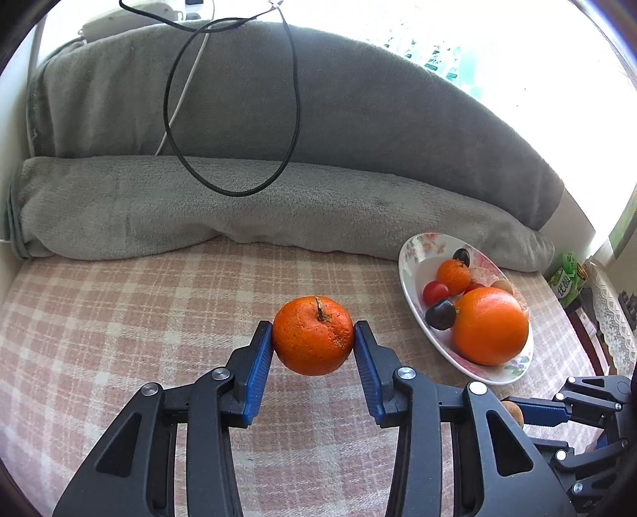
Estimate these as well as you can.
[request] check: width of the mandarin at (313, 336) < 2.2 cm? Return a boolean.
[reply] False
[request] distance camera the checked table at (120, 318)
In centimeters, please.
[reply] 13.4 cm
